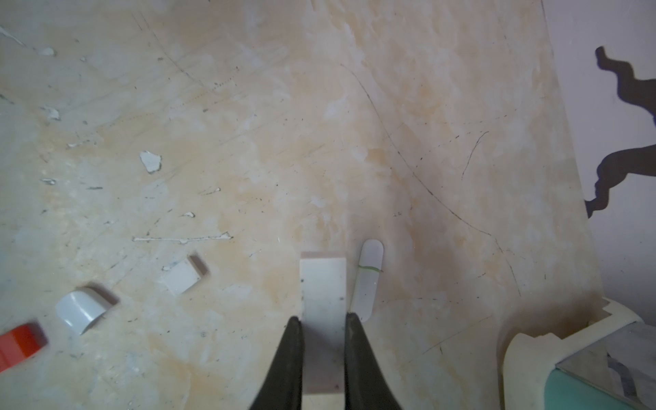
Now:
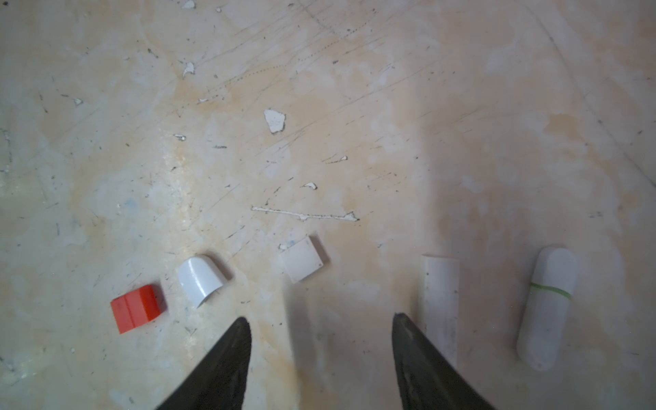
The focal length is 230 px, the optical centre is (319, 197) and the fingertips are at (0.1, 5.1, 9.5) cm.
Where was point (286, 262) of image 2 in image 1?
[168, 281]
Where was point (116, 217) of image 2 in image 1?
out of view
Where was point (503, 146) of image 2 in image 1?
[338, 172]
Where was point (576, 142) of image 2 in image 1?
[385, 167]
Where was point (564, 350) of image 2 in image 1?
[379, 305]
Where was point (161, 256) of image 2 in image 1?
[36, 296]
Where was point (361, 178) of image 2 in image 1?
[233, 204]
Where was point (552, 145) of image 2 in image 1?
[370, 169]
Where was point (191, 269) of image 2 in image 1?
[74, 301]
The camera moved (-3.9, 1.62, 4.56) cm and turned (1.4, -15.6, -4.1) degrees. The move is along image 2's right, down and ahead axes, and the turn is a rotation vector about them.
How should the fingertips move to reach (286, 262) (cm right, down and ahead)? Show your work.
Match in image 1: (168, 281)
Lens distortion: small
Corrected for the turn = (168, 281) rotated by (-1.4, 15.6, 4.1) degrees = (240, 269)
Parallax in x = 240 − 286 = -46 px
Pixels from centre = 240 − 319 = -79 px
Depth = (focal length × move right − pixels from centre × move ahead) ÷ parallax = (230 × (-3.9) − (-79) × 4.56) ÷ (-46) = (-897 − (-360.24)) ÷ (-46) = -536.76 ÷ (-46) = 11.7 cm
Right of the camera ≈ -1.7 cm
Down from the camera ≈ 3.1 cm
Offset = (right, down, depth) − fingertips = (-1.7, 3.1, 11.7) − (0.1, 5.1, 9.5) = (-1.8, -2.0, 2.2) cm
Is that point where the fingertips would close? no
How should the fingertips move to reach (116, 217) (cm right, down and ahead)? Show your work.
Match in image 1: out of view, so can't triangulate
Depth by eye ≈ 12.3 cm
Right of the camera = (x − centre x) × depth ÷ focal length = (116 − 319) × 12.3 ÷ 230 = -10.9 cm
Down from the camera = (y − centre y) × depth ÷ focal length = (217 − 197) × 12.3 ÷ 230 = 1.1 cm
Offset = (right, down, depth) − fingertips = (-10.9, 1.1, 12.3) − (0.1, 5.1, 9.5) = (-11.0, -4.0, 2.8) cm
Is that point where the fingertips would close? no
